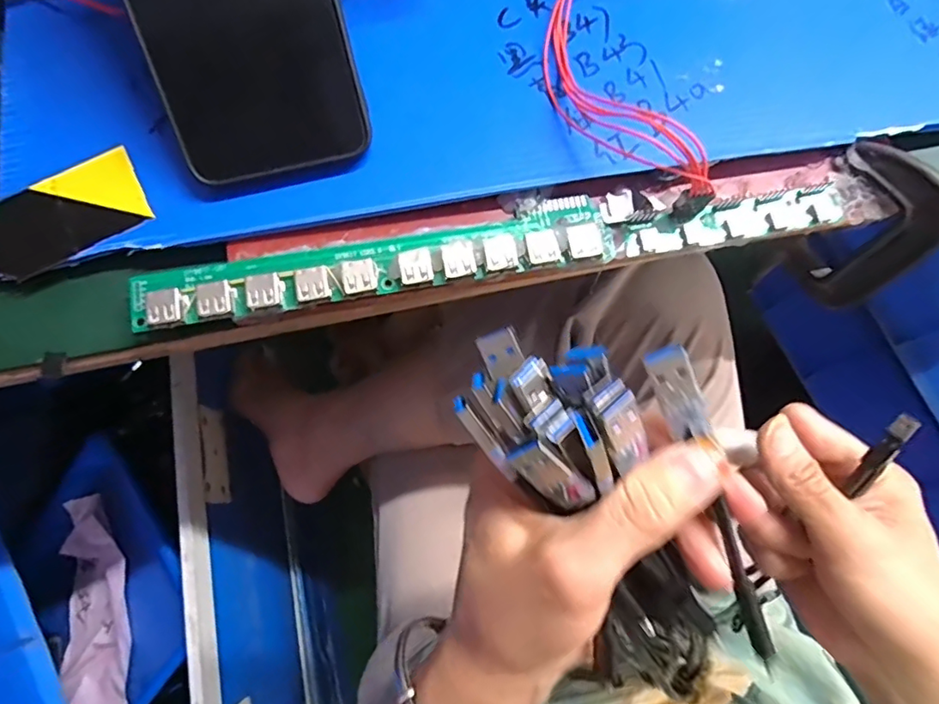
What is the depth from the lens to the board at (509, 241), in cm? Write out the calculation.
Opposite edges: (129, 301), (866, 190)
Real size across the view ≈ 31.9 cm
Size in pixels = √((866 − 129)² + (301 − 190)²) = 745 px
Focal length ≈ 540 px
Depth = focal length × real size / size in pixels = 540 × 31.9 / 745 = 23.1 cm
